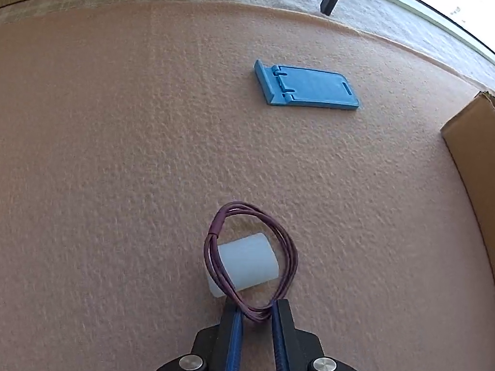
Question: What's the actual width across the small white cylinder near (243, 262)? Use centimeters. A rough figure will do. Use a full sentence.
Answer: The small white cylinder near (243, 262) has a width of 2cm.

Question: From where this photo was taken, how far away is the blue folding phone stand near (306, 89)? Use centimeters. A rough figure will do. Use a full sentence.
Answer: The camera is separated from the blue folding phone stand near (306, 89) by 19cm.

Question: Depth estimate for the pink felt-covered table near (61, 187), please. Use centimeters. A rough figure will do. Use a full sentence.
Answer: In this image, the depth of the pink felt-covered table near (61, 187) is roughly 12cm.

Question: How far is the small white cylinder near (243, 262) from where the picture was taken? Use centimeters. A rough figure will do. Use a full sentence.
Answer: The z-distance from the camera to the small white cylinder near (243, 262) is 13cm.

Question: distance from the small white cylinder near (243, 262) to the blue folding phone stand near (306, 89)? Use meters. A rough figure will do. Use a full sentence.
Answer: Measured in 3D, the distance from the small white cylinder near (243, 262) to the blue folding phone stand near (306, 89) is 0.13m.

